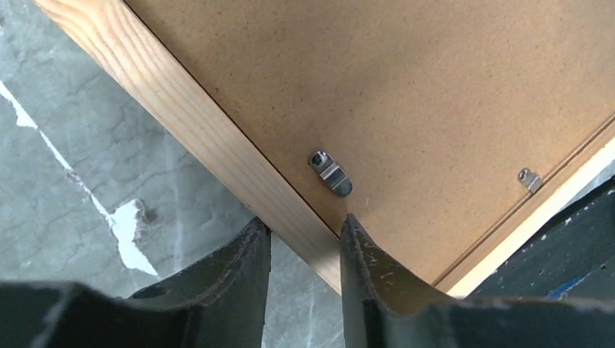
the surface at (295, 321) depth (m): 0.180
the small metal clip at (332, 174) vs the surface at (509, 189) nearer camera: small metal clip at (332, 174)
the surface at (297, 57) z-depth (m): 0.124
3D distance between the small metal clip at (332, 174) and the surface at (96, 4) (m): 0.087
